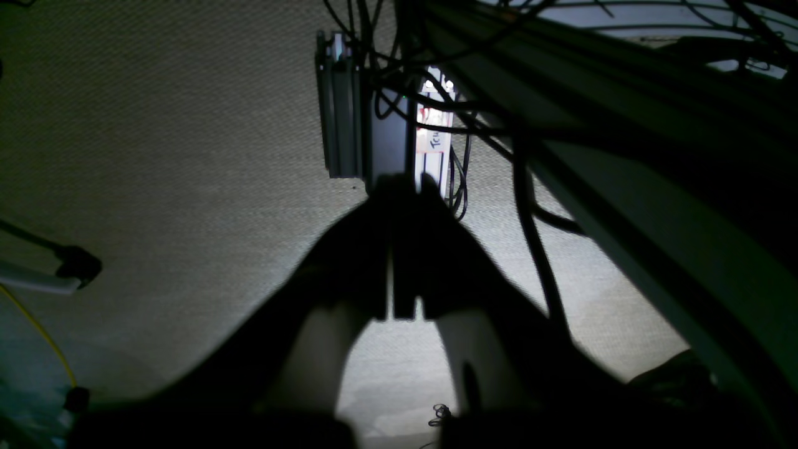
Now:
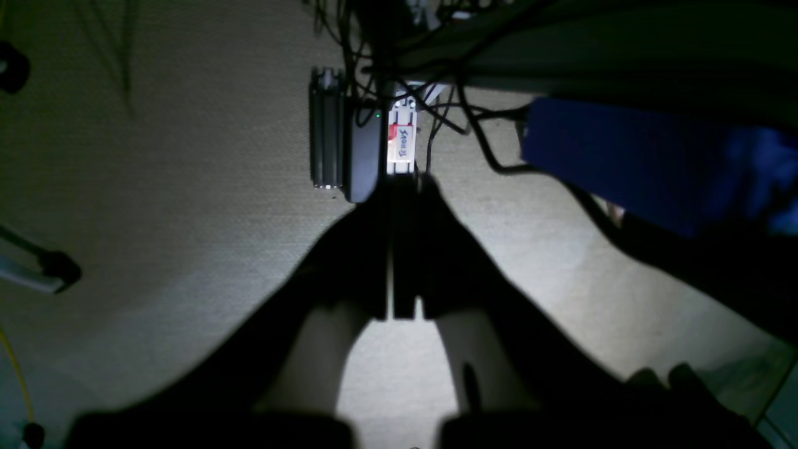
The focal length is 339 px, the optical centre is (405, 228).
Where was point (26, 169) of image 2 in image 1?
[14, 166]
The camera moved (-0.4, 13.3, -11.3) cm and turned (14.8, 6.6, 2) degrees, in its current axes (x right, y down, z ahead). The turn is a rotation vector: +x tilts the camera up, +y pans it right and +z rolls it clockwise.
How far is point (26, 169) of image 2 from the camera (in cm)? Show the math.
Match in image 1: (14, 166)
Lens distortion: too large to triangulate
Depth by eye: about 49.8 cm
